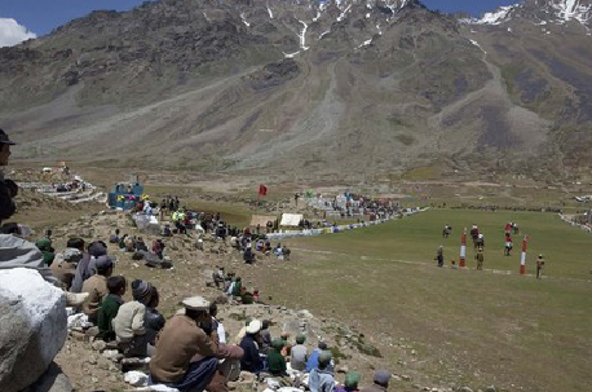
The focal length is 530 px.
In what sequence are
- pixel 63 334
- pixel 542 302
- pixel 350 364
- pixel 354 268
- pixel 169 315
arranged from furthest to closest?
pixel 354 268 → pixel 542 302 → pixel 169 315 → pixel 350 364 → pixel 63 334

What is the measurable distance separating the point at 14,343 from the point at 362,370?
408 inches

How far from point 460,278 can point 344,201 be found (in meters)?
40.1

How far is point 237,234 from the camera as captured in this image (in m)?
34.5

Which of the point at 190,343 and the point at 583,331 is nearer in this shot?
the point at 190,343

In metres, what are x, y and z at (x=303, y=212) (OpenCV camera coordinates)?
(0.86, 1.98, 60.49)

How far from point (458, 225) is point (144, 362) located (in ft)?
176

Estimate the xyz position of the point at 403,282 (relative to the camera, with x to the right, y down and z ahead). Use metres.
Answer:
(5.64, 4.53, 27.12)

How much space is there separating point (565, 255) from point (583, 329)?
2190 centimetres

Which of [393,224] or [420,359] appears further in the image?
[393,224]

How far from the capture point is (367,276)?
2816cm

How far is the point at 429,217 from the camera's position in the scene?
66138 millimetres

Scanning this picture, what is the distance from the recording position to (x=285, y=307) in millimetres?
20058

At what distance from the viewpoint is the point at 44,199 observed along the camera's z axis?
4489 centimetres

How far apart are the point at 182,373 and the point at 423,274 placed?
24312mm

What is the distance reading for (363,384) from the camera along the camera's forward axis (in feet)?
43.1

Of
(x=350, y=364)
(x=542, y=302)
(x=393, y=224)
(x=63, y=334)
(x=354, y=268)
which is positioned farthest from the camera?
(x=393, y=224)

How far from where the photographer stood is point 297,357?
11.8 meters

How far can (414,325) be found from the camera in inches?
785

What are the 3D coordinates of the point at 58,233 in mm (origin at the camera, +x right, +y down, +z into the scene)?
(-11573, 1855, 26100)

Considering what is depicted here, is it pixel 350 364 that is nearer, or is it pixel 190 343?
pixel 190 343

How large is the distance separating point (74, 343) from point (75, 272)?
4690mm

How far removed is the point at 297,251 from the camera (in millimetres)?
35026
